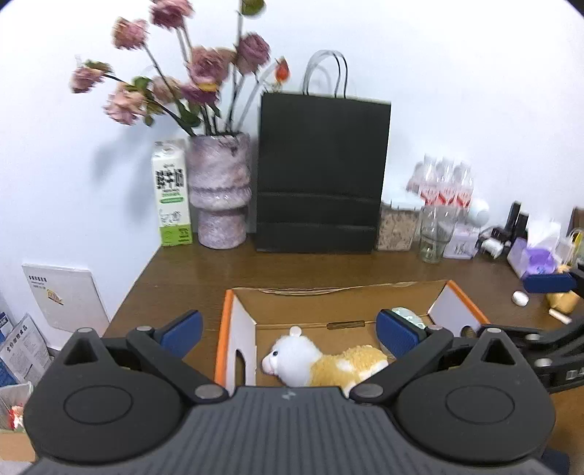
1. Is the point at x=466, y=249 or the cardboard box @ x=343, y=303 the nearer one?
Closer: the cardboard box @ x=343, y=303
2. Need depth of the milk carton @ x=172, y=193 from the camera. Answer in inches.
21.0 inches or so.
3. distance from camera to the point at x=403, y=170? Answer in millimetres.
Somewhere near 628 millimetres.
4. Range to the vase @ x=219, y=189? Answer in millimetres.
About 508 millimetres.
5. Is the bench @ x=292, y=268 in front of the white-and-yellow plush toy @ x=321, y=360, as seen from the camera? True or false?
false
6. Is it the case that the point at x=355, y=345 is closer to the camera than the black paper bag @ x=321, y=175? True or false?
true
